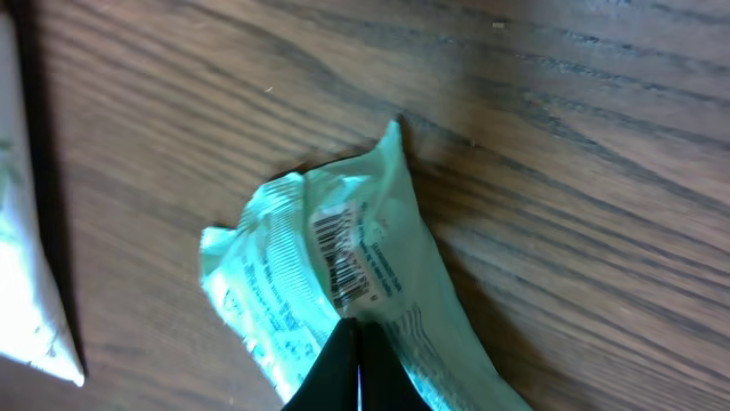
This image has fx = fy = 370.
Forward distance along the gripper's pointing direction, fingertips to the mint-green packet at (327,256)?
Approx. 6 millimetres

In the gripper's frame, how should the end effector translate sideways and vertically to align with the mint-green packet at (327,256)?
Left by 8 millimetres and up by 21 millimetres

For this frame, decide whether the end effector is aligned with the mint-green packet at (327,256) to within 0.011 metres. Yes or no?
No

